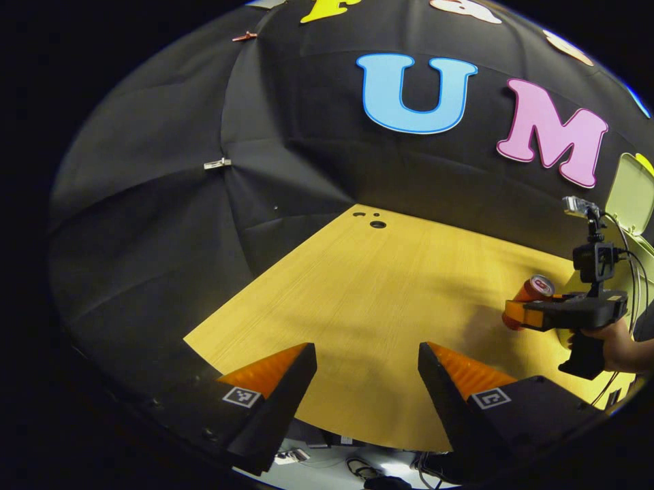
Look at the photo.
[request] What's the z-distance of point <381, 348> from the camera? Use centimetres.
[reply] 31.0 cm
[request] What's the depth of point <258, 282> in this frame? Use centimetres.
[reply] 46.1 cm
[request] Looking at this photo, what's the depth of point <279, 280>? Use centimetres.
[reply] 46.7 cm
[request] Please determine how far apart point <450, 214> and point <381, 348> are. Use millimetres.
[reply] 538 mm
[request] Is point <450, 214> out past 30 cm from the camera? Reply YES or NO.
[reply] YES
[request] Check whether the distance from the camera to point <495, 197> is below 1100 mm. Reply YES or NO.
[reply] YES
